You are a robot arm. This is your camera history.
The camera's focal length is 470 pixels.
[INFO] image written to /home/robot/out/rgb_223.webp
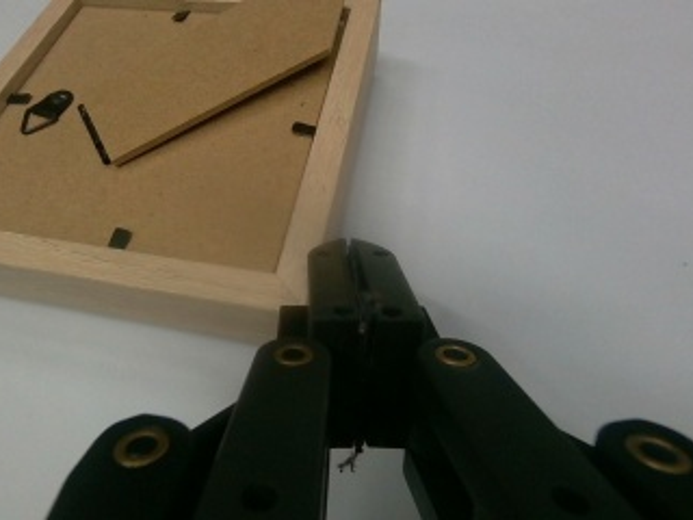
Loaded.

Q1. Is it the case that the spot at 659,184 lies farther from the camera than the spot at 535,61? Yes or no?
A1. No.

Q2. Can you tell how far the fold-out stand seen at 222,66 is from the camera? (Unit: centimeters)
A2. 14.5

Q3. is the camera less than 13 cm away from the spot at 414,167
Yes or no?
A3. No.

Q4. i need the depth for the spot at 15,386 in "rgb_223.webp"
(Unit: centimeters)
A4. 12.0

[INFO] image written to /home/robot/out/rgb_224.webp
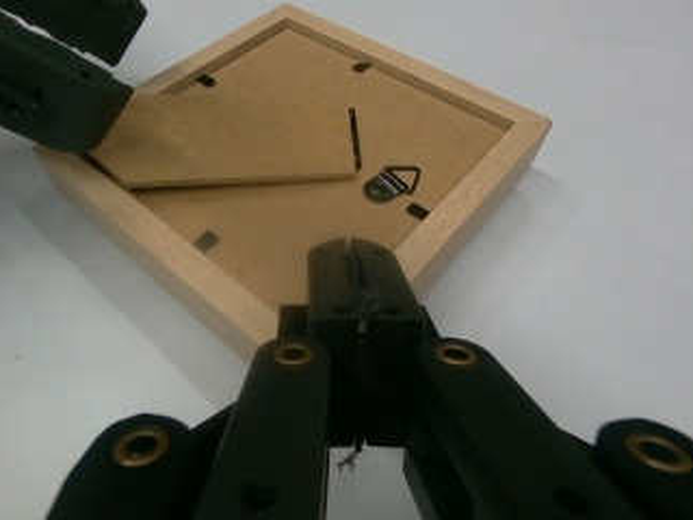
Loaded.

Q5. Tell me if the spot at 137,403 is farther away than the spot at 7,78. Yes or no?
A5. Yes.

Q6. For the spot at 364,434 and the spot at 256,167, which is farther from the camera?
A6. spot at 256,167

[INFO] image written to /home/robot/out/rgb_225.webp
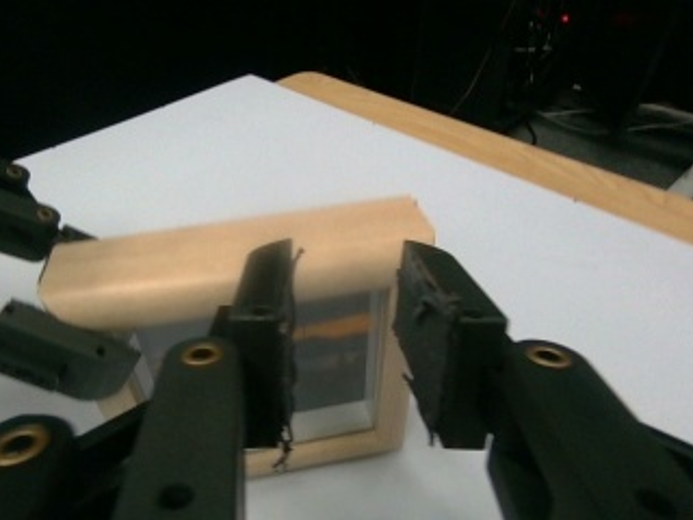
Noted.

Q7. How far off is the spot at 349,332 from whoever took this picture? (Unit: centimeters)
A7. 17.2

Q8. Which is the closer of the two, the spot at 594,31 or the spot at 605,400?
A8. spot at 605,400

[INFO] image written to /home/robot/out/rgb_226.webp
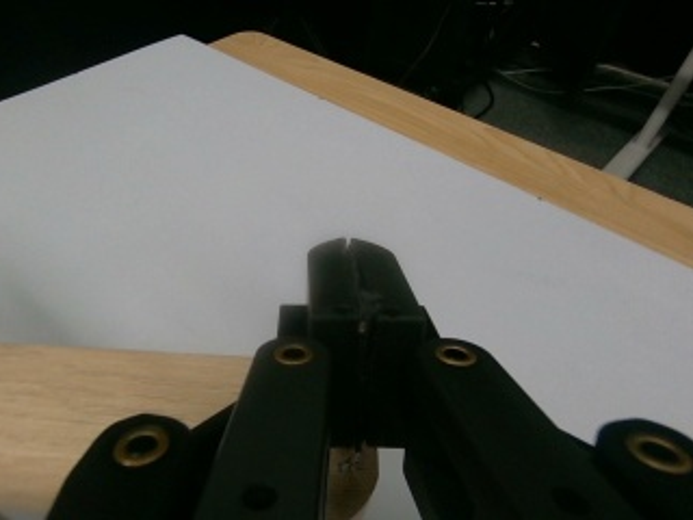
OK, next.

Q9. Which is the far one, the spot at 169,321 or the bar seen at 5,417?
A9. spot at 169,321

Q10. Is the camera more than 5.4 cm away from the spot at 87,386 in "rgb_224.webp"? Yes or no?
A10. Yes.

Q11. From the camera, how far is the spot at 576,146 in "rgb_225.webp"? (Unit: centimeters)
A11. 170.8

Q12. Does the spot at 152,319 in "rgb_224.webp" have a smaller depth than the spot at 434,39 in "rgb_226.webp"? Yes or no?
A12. Yes.

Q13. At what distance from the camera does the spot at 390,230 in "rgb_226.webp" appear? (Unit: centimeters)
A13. 30.4

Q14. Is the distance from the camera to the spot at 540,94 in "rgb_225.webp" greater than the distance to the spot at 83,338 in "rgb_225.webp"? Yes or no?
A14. Yes.

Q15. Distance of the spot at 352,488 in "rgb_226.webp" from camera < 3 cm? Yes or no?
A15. No.

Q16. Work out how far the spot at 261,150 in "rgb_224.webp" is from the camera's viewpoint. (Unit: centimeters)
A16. 14.5

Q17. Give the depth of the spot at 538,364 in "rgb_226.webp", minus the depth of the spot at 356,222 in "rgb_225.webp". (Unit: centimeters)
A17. 9.6

